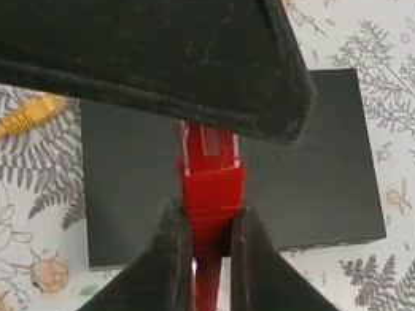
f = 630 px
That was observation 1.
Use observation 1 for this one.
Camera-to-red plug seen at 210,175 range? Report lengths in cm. 13.0 cm
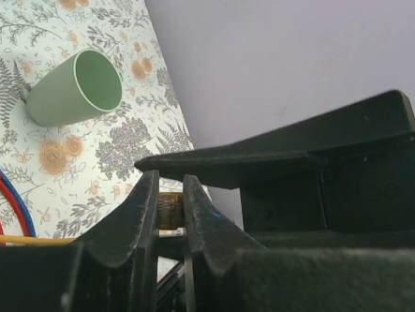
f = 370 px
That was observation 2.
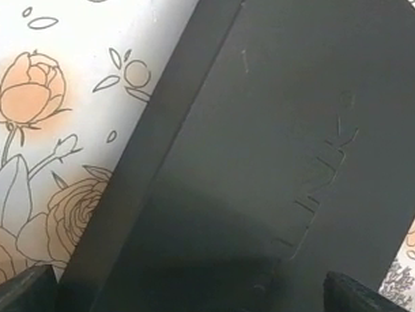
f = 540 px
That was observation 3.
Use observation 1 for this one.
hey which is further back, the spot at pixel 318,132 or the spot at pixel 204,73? the spot at pixel 318,132
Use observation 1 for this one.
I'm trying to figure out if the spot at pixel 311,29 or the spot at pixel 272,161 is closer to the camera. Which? the spot at pixel 272,161
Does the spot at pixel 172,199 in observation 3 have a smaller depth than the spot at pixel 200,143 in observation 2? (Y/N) Y
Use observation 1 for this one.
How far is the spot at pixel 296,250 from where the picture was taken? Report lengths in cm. 34.1 cm
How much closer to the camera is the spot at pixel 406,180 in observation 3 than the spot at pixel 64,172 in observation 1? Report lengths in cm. 16.6 cm
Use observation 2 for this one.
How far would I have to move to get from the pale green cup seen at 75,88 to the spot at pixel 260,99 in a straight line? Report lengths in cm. 46.0 cm
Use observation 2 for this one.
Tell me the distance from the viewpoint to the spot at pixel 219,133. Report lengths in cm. 80.8 cm
